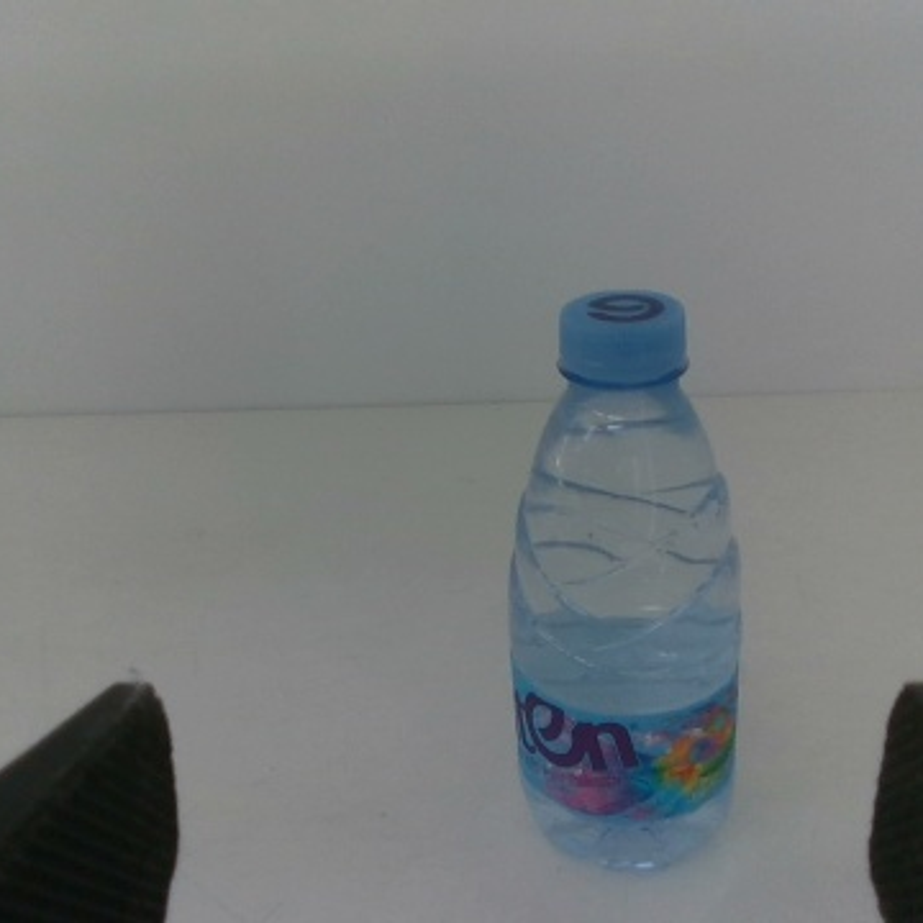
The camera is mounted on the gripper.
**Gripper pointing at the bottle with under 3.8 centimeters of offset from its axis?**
No.

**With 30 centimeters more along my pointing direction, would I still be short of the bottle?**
No.

